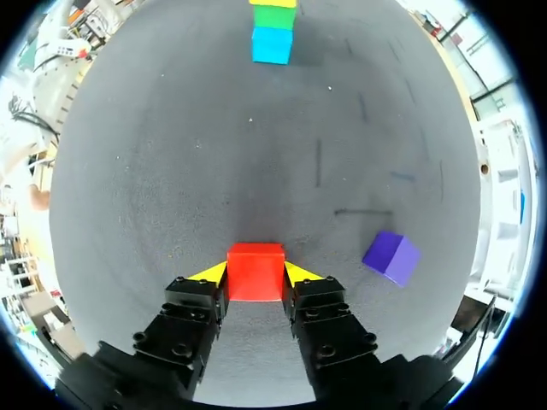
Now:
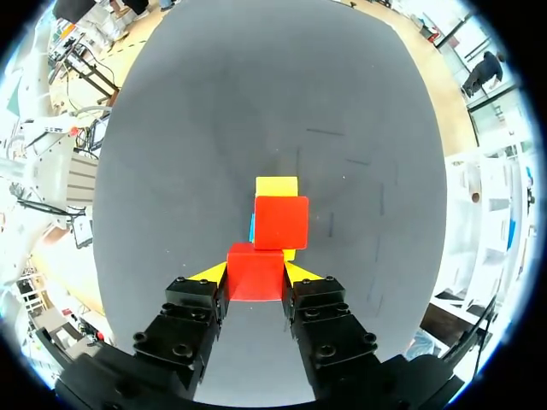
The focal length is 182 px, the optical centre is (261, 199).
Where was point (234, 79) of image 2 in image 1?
out of view
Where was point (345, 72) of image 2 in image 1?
out of view
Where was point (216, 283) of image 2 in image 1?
on the gripper
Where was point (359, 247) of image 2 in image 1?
[387, 73]
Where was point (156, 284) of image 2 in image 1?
[116, 116]
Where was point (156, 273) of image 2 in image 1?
[122, 101]
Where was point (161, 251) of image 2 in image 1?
[140, 73]
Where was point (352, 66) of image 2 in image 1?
out of view
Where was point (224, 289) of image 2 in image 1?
on the gripper
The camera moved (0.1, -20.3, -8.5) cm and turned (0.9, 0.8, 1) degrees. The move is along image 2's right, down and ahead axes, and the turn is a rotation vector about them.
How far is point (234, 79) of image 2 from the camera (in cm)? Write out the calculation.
In image 1: out of view, so can't triangulate
Estimated depth: about 22.2 cm
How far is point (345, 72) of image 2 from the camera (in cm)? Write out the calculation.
In image 1: out of view, so can't triangulate
Estimated depth: about 22.6 cm
